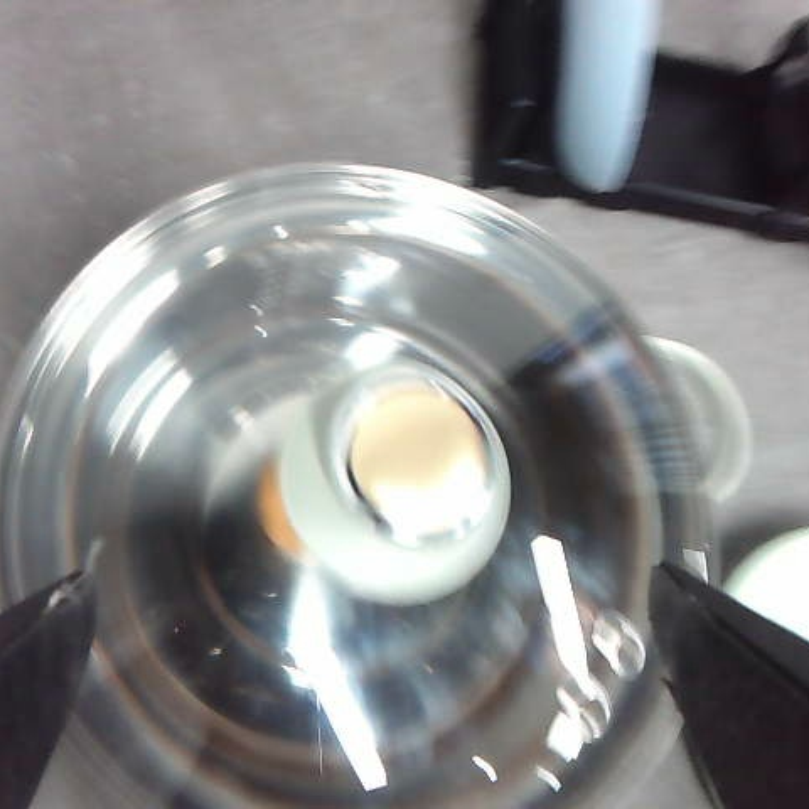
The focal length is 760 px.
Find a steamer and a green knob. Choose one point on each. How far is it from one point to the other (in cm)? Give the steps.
Steamer: at (331, 489), depth ≈ 21.1 cm
Green knob: at (412, 464), depth ≈ 20.8 cm
Offset in the image plane ≈ 2.3 cm
Depth offset = 21.1 - 20.8 = 0.3 cm
Straight-line distance = sqrt(offset in the image plane^2 + depth offset^2) = sqrt(2.3^2 + 0.3^2) = 2.3 cm
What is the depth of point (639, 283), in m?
0.47
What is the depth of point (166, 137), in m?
0.43
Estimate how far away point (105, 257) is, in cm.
26.0
